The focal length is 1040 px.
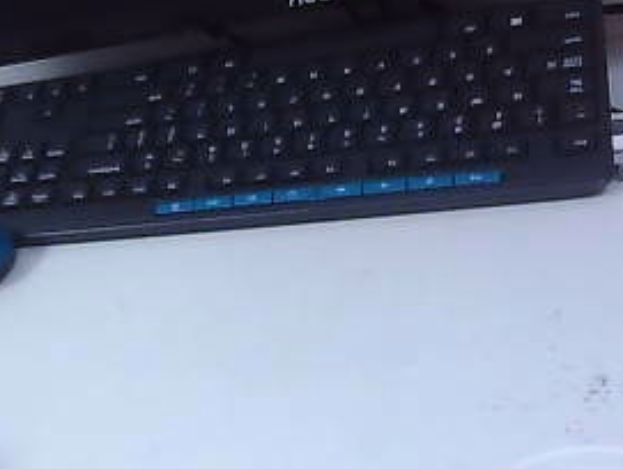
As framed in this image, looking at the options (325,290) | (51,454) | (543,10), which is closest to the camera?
(51,454)

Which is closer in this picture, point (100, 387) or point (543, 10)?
point (100, 387)

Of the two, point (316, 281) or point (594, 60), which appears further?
point (594, 60)

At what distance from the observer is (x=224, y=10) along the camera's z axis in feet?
2.020

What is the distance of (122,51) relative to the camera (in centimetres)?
68.2

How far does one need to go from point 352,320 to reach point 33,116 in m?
0.289

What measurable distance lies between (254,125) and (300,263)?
10.7 centimetres

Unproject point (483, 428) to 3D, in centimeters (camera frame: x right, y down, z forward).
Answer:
(6.3, 7.2, 39.4)

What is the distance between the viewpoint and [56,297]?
0.538 meters

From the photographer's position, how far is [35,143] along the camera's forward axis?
0.631 m

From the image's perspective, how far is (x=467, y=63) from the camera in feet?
1.932

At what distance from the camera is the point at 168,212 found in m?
0.563

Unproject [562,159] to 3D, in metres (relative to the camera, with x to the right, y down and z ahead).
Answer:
(0.119, -0.035, 0.527)

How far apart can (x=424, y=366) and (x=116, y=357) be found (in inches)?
5.68

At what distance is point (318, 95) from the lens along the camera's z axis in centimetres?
59.9

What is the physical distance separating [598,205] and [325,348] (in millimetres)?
156

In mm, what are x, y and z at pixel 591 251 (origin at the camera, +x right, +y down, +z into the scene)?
(123, 8, 486)

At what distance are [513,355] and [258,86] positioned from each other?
258 millimetres

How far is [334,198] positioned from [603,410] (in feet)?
0.641

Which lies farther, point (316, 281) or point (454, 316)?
point (316, 281)

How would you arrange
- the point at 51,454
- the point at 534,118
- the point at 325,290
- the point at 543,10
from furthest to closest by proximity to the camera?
the point at 543,10 → the point at 534,118 → the point at 325,290 → the point at 51,454

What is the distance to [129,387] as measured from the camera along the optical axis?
0.457 meters

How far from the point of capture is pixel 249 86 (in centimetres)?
62.0
